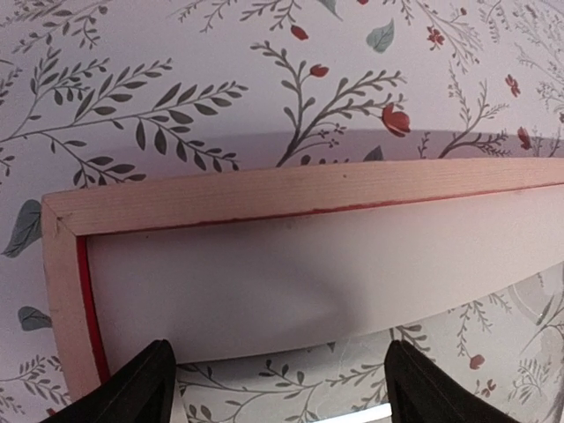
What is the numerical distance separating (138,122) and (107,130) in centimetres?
1.5

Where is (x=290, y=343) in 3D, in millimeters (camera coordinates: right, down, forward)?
(4, 50, 104)

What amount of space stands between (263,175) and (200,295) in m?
0.05

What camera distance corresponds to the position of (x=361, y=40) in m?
0.13

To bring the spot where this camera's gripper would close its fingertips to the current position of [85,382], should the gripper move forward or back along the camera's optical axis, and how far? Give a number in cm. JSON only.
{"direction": "back", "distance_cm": 1.7}

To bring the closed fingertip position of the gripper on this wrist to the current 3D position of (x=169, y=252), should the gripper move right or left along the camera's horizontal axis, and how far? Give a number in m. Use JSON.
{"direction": "left", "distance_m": 0.038}

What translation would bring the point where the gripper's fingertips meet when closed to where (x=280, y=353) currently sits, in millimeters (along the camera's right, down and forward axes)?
(0, 6, 15)

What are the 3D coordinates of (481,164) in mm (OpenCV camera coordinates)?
(90, -19, 112)

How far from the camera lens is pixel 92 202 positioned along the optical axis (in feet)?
0.28

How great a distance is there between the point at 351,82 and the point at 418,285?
0.10 m

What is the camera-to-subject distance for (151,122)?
112 mm

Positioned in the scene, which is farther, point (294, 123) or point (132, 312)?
point (294, 123)

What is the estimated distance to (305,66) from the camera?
0.13 metres

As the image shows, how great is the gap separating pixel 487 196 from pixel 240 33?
0.469 ft

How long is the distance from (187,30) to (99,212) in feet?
0.30

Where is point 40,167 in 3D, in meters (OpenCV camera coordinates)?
(-0.104, -0.017, 0.101)

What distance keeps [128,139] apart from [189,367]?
0.307ft

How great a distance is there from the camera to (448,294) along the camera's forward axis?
0.380ft

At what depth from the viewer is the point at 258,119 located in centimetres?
11.9

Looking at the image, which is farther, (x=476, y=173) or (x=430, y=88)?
(x=430, y=88)

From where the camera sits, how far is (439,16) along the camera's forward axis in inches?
5.82

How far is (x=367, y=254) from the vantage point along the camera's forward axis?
4.35 inches

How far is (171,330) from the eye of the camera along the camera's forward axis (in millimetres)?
96

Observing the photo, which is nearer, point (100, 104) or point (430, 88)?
point (100, 104)

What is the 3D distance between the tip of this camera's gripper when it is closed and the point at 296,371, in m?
0.02
